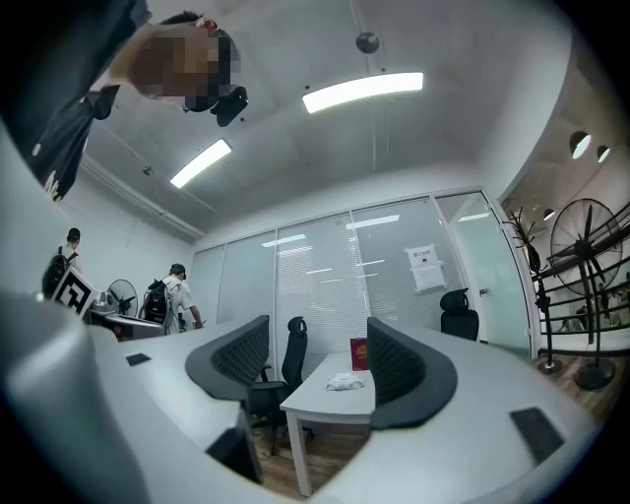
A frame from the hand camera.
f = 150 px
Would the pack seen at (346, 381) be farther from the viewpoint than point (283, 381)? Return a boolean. false
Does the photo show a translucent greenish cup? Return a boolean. false
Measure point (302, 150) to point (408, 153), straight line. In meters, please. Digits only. 1.76
